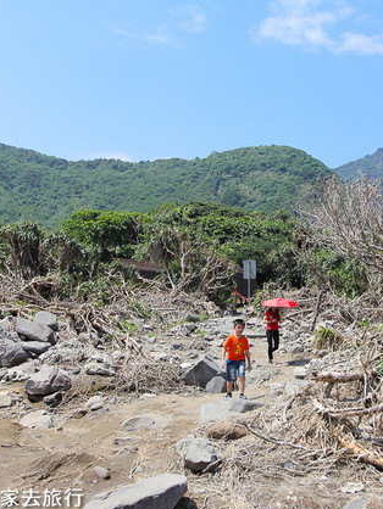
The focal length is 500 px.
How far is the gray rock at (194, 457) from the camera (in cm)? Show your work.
Endpoints: (178, 454), (217, 454)
Actual span ~ 32.4 cm
Span in pixels = 217 - 178 = 39 px
Distance = focal length * actual span / span in pixels = 500 * 32.4 / 39 = 415.4 cm
